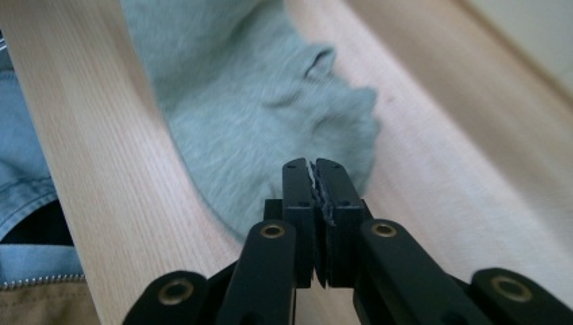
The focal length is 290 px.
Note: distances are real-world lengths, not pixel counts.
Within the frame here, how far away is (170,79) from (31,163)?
0.16 m

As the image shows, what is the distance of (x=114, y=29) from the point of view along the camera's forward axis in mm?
167

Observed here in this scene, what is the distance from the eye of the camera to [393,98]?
136 millimetres

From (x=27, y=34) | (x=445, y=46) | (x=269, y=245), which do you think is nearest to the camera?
(x=269, y=245)

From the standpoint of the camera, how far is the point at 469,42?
14.0 centimetres

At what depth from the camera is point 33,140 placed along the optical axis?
8.71 inches

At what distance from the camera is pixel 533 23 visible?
11.9 cm

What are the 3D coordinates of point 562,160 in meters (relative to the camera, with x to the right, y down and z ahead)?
(0.115, -0.001, 0.121)

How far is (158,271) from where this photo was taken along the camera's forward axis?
12.7cm

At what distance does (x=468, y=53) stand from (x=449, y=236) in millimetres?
86

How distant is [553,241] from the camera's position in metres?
0.11

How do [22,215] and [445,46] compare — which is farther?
[22,215]

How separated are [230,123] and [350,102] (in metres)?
0.06

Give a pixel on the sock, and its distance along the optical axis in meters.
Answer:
(258, 129), 0.125 meters

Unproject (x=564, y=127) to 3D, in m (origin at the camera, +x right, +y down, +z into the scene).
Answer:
(0.119, -0.015, 0.124)

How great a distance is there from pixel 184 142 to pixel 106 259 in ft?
0.21

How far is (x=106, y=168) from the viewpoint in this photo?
0.14 metres

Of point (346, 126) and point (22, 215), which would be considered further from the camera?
point (22, 215)
